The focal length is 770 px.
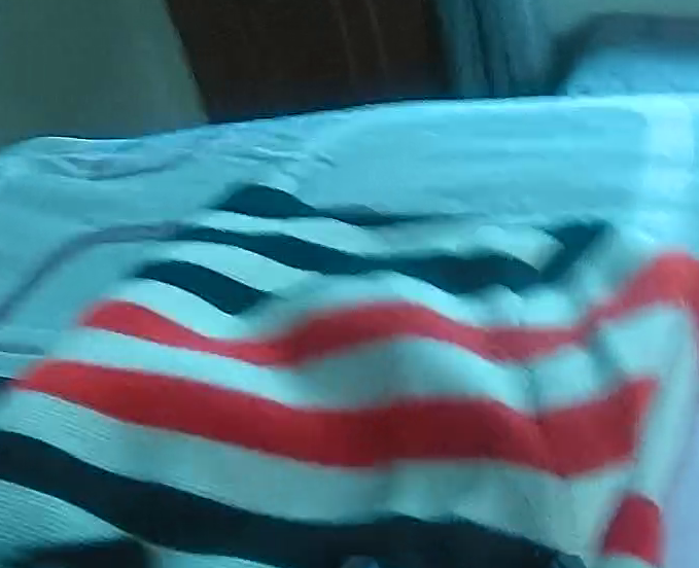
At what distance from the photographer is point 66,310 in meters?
0.412

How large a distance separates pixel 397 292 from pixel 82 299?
24.9cm

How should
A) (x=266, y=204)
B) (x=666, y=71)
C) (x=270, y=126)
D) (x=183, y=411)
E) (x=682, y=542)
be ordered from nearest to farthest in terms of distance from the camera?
(x=682, y=542) < (x=183, y=411) < (x=266, y=204) < (x=270, y=126) < (x=666, y=71)

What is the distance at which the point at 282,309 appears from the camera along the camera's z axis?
252 millimetres

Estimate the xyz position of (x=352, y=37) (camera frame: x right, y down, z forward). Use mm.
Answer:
(-8, -677, 2030)

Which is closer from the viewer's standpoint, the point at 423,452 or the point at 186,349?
the point at 423,452

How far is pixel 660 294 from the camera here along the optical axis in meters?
0.224

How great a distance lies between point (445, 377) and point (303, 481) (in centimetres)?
4.5

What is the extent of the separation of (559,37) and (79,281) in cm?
155.6

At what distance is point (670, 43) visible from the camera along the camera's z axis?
55.40 inches

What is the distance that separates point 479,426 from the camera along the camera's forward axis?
179 mm

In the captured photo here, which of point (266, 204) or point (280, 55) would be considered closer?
point (266, 204)

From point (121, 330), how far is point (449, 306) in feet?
0.361

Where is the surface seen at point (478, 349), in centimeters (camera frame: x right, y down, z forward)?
(3.5, 1.8, 20.5)

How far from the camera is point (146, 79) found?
2218 mm

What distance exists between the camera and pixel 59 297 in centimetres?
43.0

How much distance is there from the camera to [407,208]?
1.273 ft

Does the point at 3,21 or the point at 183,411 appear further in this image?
the point at 3,21

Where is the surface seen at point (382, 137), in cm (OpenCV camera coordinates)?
(1.9, -9.3, 48.2)

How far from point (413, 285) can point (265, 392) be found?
0.185 feet

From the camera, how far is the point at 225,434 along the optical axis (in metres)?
0.204

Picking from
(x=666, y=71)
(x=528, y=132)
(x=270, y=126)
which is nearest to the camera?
(x=528, y=132)

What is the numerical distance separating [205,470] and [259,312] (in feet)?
0.238
